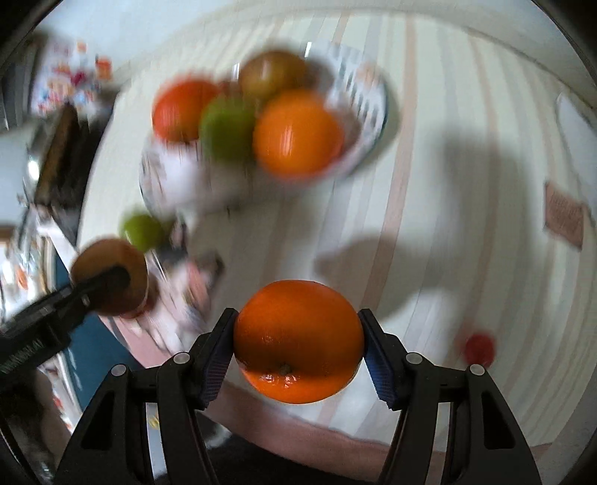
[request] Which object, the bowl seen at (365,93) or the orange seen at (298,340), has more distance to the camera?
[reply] the bowl
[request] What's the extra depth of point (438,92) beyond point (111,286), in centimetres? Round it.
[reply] approximately 4 centimeters
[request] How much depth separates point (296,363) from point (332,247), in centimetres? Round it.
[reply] approximately 10 centimeters
